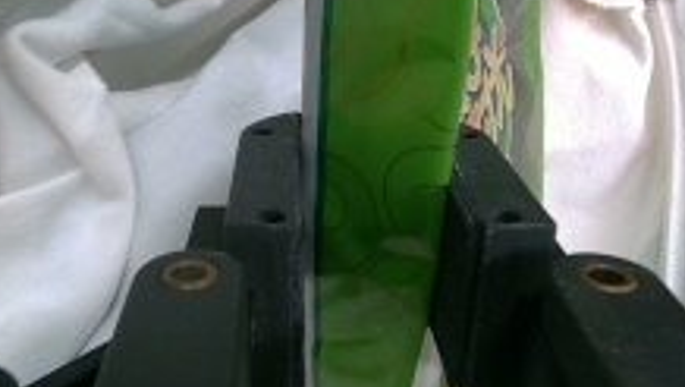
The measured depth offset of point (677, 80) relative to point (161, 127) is 2.5cm.
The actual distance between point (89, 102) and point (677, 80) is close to 15.5cm.
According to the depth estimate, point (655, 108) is 19.4cm from the camera.
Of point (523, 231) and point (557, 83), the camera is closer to point (523, 231).
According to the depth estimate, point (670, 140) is 19.0cm from the camera.
